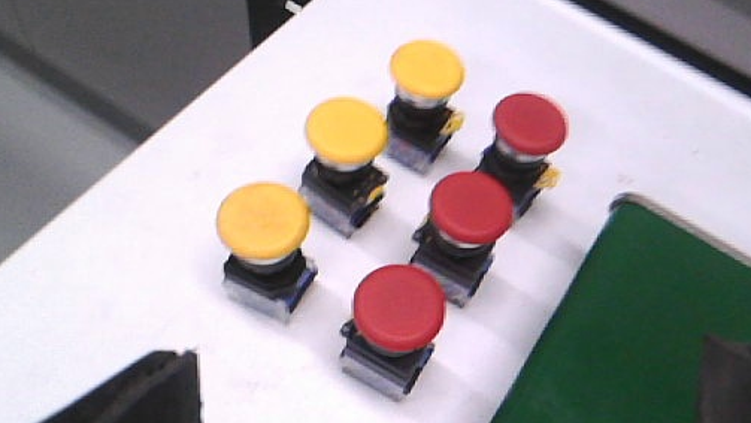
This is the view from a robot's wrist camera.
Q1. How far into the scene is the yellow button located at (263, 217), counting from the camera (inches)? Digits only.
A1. 12.1

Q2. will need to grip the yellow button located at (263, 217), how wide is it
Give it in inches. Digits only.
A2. 1.5

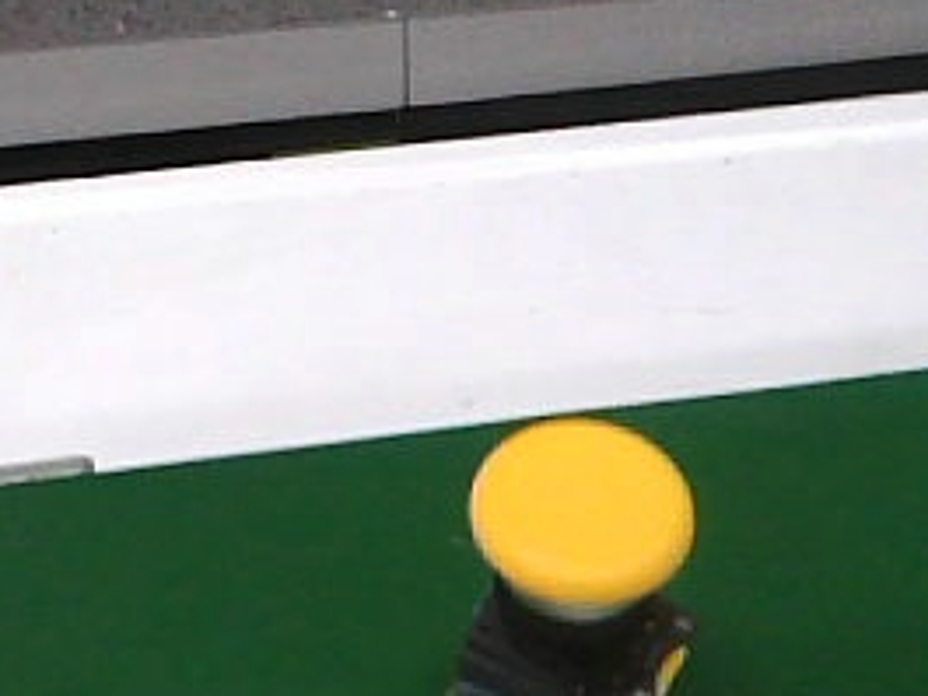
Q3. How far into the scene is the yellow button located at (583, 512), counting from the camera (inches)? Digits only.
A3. 11.6

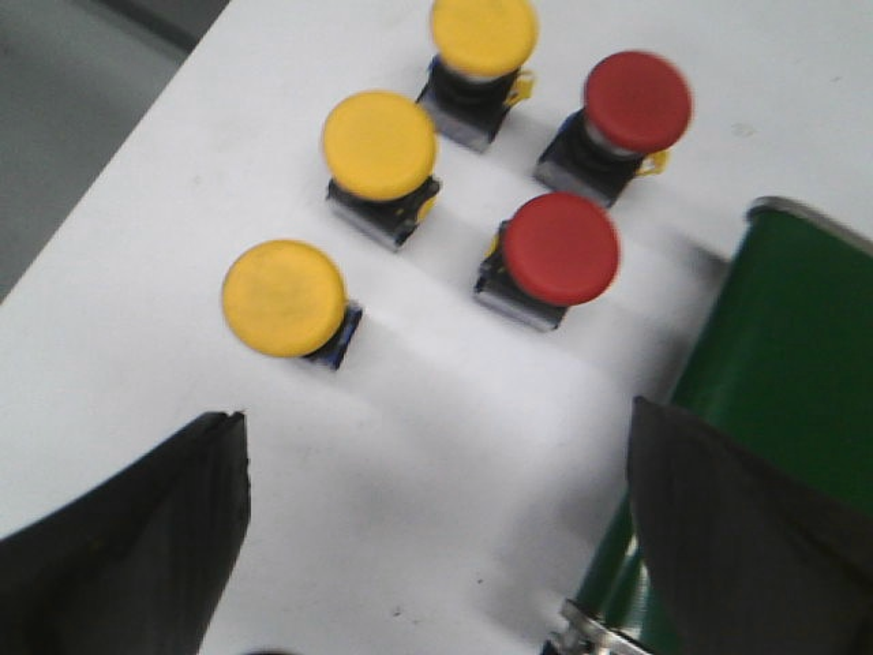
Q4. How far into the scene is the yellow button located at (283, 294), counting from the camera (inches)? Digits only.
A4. 8.1

